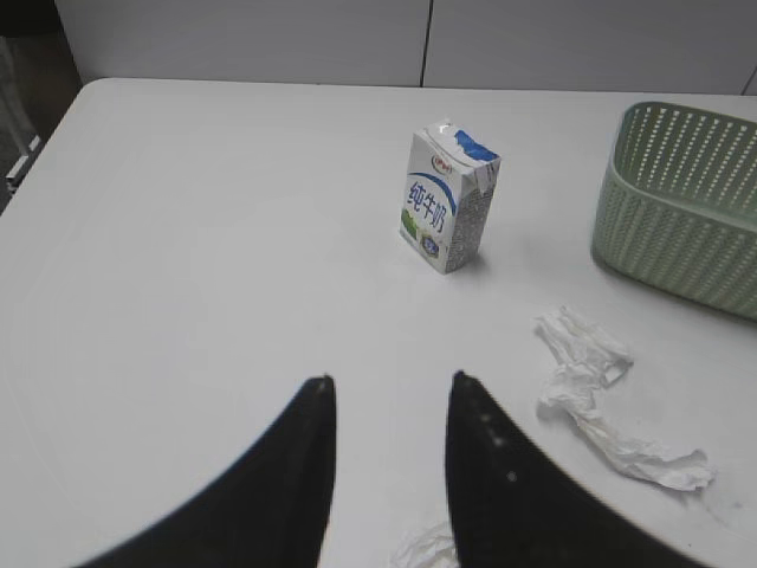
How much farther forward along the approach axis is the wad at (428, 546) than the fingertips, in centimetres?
16.1 centimetres
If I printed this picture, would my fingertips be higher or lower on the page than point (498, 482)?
higher
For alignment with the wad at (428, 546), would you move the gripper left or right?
right
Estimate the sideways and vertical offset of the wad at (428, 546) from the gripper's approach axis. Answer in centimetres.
right: 2.4 centimetres, then down: 19.9 centimetres
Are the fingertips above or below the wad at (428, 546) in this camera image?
above
